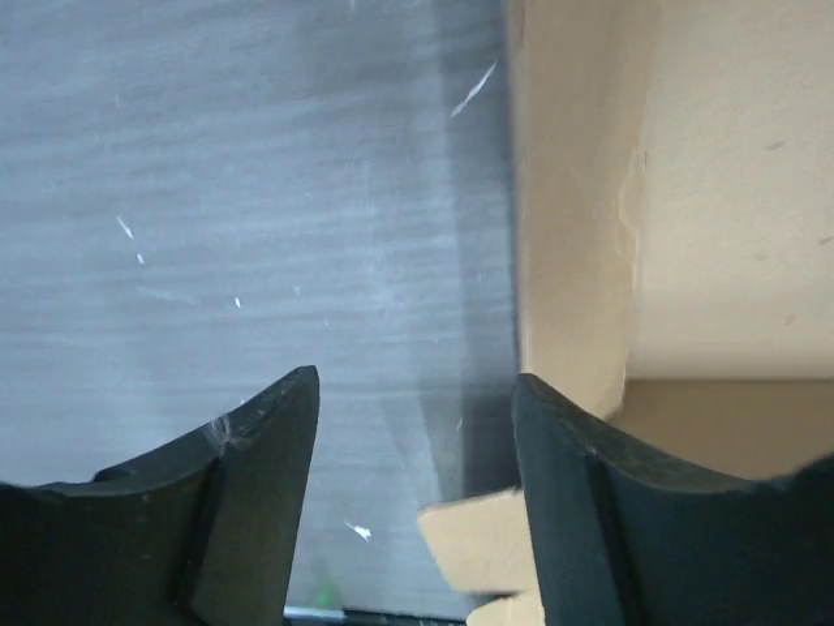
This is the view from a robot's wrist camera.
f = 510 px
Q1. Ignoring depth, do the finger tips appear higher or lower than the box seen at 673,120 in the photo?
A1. The finger tips are lower in the photo.

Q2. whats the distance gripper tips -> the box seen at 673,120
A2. 14 cm, roughly.

